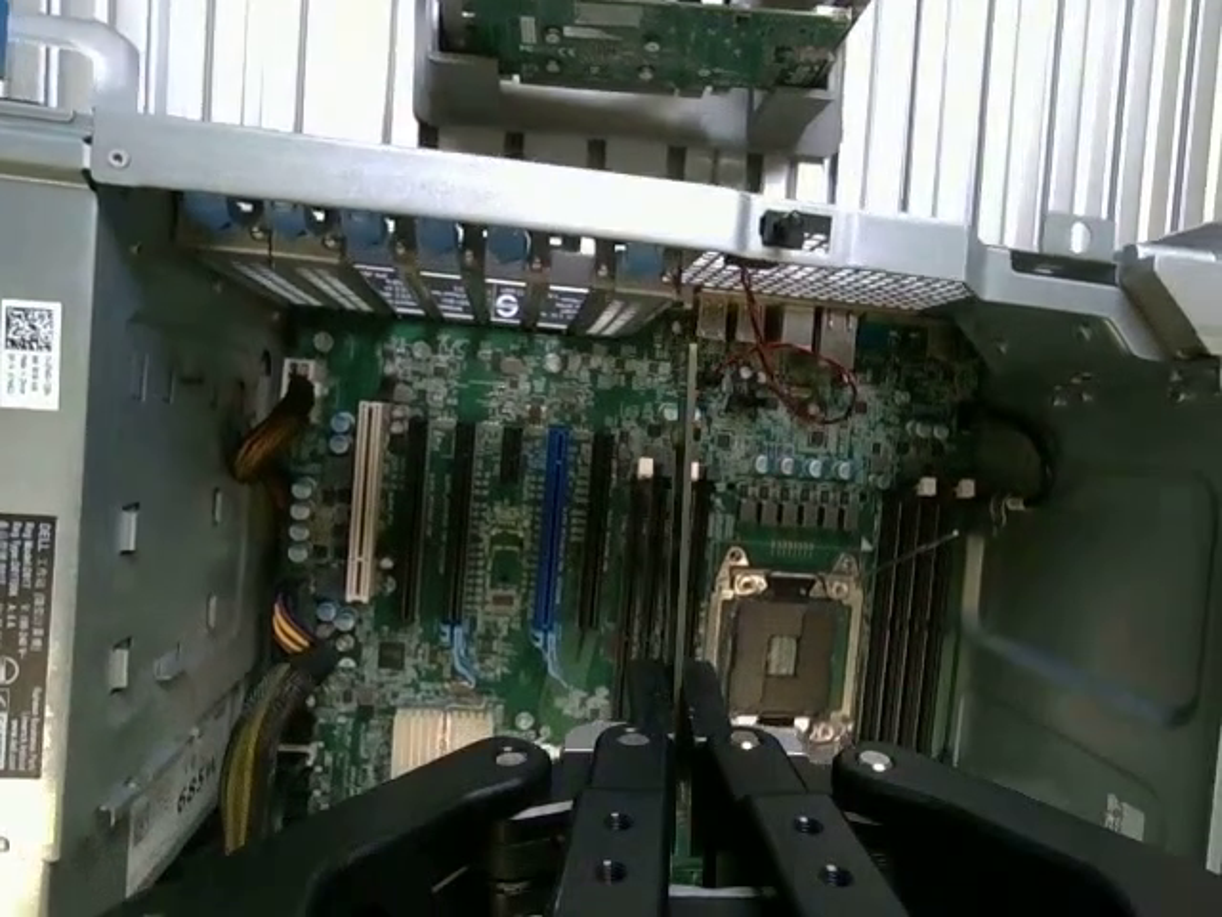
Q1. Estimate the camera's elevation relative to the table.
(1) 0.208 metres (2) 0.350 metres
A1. (2)

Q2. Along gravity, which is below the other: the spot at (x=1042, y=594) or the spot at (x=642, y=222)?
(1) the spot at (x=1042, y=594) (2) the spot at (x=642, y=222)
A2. (1)

